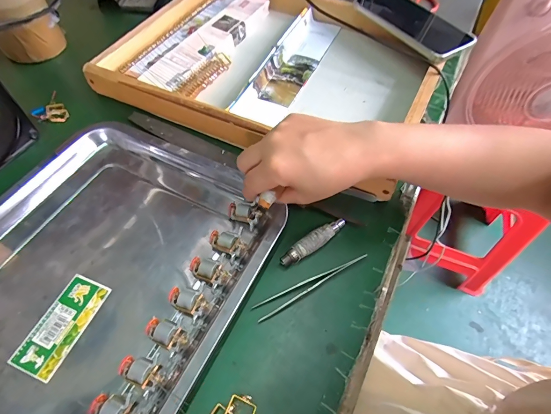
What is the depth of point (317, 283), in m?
0.284
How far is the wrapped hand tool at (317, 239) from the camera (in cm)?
30.5
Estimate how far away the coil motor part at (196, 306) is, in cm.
27.9
